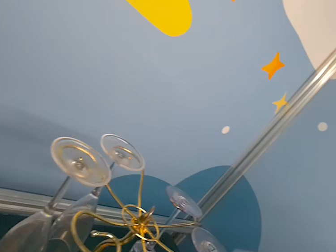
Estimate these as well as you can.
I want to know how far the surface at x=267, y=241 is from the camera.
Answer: 80.9 cm
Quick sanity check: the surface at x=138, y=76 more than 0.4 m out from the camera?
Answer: yep
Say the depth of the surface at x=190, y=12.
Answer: 57.1 cm
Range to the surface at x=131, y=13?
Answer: 52.9 cm
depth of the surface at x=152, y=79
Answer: 62.3 cm
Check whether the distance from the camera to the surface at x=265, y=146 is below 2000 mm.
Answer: yep
